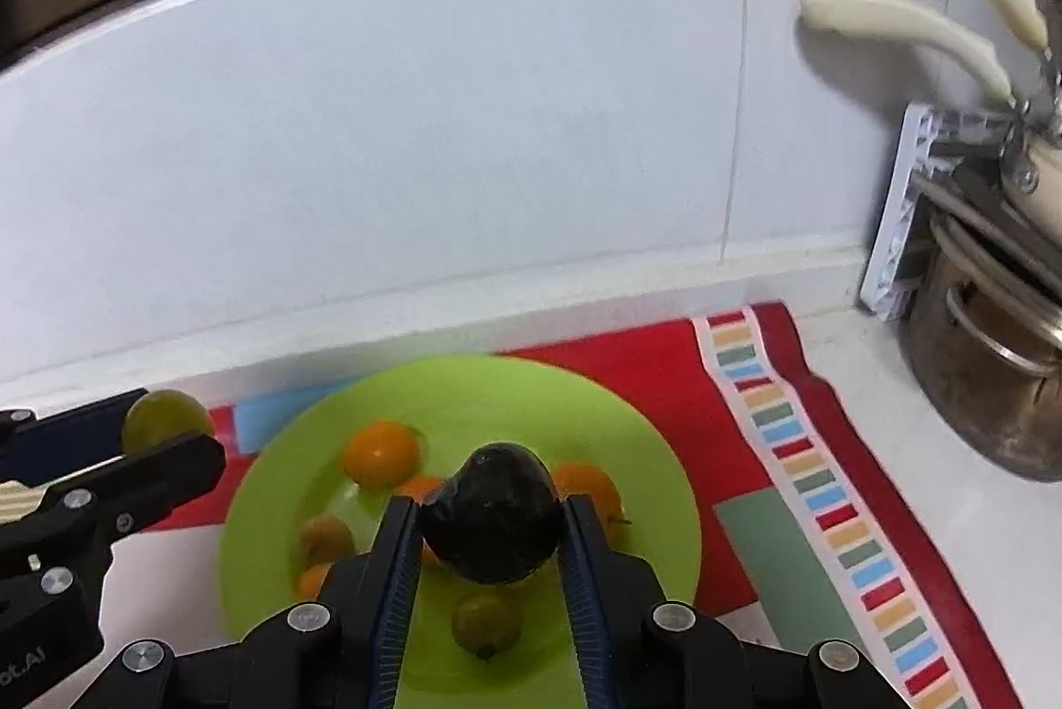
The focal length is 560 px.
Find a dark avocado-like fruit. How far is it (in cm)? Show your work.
Pixel: (493, 521)
Edges: (448, 567), (546, 469)
Apparent size = √((546 − 448)² + (567 − 469)²) = 139 px
Physical size ≈ 2.8 cm
Depth = focal length × physical size / apparent size = 560 × 2.8 / 139 = 11.3 cm
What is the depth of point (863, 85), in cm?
26.6
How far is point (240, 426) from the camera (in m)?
0.303
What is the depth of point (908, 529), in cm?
22.0
